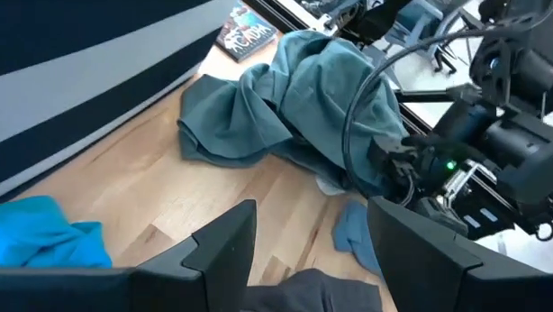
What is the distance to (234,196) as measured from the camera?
37.0cm

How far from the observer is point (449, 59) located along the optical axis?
3363mm

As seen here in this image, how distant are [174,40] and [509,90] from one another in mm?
344

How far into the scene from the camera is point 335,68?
386 mm

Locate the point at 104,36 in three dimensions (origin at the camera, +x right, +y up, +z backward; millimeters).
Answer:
(-112, 78, -191)

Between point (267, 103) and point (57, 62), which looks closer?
point (57, 62)

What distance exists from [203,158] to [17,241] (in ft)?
0.635

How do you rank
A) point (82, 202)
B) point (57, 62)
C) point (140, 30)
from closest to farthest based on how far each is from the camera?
point (57, 62), point (140, 30), point (82, 202)

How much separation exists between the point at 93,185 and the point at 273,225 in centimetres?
20.6

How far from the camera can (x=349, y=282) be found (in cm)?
32.6

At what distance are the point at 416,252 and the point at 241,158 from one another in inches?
13.21

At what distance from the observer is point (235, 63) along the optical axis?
515mm

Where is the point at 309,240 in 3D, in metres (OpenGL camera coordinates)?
(0.044, -0.113, -0.389)

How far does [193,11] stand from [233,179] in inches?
7.90

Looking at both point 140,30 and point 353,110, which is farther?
point 353,110

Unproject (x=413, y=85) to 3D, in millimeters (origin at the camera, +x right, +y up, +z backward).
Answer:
(1289, 663, -2707)

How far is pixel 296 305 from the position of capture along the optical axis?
0.268 meters

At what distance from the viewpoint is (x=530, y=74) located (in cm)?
29.4

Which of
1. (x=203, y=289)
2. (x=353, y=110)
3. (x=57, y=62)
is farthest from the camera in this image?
(x=353, y=110)

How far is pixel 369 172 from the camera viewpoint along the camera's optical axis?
39.2 centimetres

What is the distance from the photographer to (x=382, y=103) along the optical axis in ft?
1.372

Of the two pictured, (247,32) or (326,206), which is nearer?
(326,206)

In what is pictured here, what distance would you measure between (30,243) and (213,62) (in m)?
0.358
